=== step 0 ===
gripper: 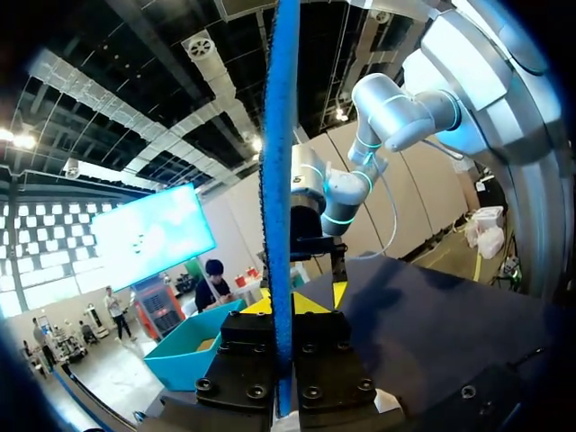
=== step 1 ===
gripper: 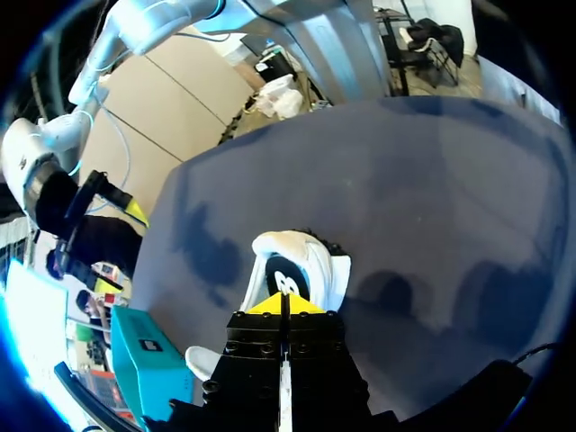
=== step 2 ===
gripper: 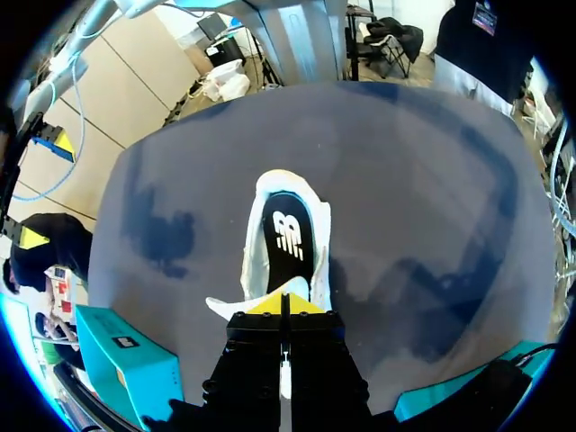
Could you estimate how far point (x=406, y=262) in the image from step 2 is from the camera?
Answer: About 0.23 m.
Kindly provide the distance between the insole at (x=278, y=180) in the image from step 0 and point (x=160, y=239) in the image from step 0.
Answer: roughly 1.62 m
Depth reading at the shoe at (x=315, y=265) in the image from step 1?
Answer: Somewhere near 0.17 m.
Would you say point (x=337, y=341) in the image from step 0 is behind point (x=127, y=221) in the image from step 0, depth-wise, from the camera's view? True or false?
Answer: false
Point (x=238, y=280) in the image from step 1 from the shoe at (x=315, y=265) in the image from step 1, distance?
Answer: About 0.20 m.
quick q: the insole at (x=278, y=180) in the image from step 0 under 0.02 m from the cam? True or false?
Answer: false
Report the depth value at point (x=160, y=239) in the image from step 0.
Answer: Close to 1.30 m.
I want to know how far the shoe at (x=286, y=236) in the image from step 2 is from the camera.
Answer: About 0.21 m from the camera.
